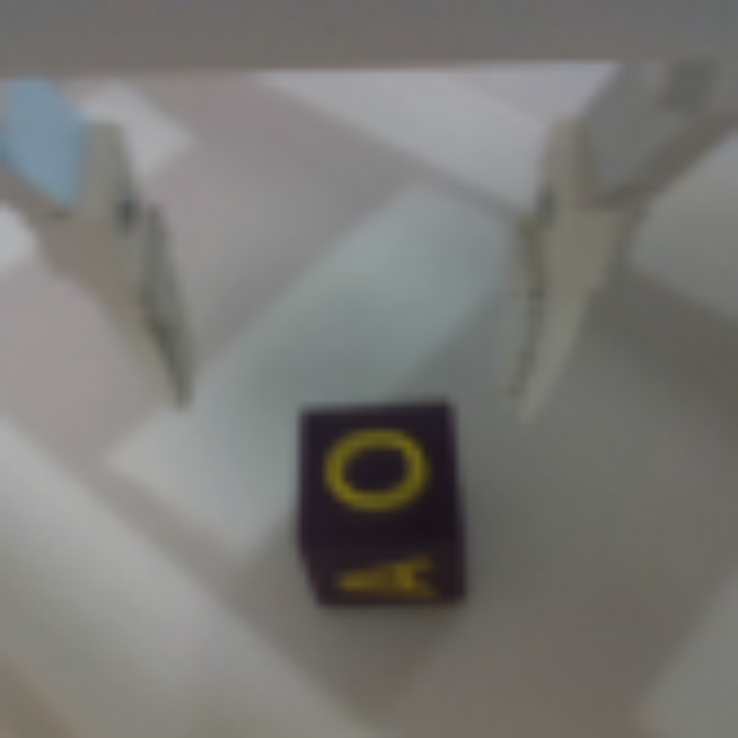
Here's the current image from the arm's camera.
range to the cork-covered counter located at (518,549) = Not in frame.
